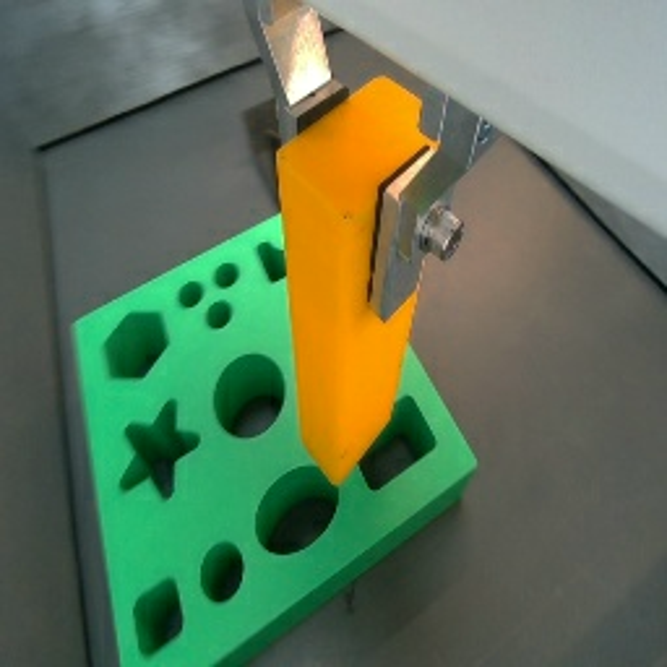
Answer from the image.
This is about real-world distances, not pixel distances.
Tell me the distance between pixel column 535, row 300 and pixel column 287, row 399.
24.5cm

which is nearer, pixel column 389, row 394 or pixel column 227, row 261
Pixel column 389, row 394

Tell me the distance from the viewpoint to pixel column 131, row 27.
54.8cm

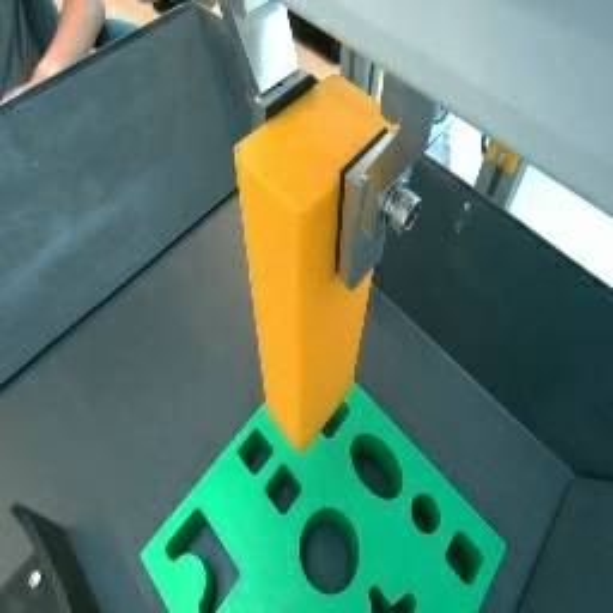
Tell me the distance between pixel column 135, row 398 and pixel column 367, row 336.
28.8cm

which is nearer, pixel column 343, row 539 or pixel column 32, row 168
Pixel column 343, row 539

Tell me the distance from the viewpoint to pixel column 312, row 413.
20.3cm

